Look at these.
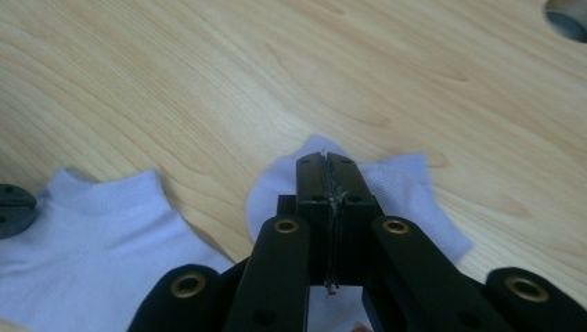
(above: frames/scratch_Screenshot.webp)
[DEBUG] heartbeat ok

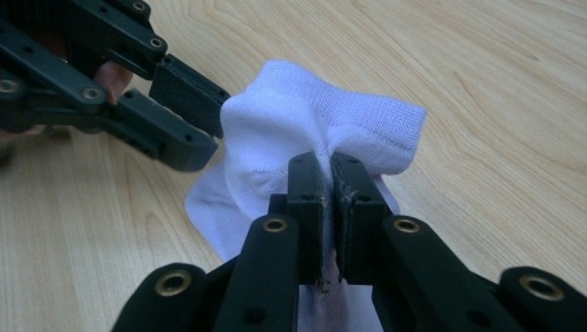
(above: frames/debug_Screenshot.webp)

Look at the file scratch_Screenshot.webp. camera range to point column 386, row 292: 2.6 in.
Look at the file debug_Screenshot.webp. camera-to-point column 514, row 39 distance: 9.1 in.
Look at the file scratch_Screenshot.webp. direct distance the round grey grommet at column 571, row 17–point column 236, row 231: 11.2 in.
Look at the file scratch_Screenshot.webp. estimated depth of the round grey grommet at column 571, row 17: 8.8 in.
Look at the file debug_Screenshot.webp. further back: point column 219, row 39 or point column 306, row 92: Point column 219, row 39.
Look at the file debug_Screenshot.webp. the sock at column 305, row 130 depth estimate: 3.8 in.
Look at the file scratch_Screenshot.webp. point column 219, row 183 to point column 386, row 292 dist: 4.8 in.
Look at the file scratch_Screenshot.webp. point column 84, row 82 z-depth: 7.7 in.
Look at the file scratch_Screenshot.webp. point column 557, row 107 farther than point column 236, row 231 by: 1.3 in.
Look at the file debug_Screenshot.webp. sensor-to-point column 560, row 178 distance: 6.6 in.
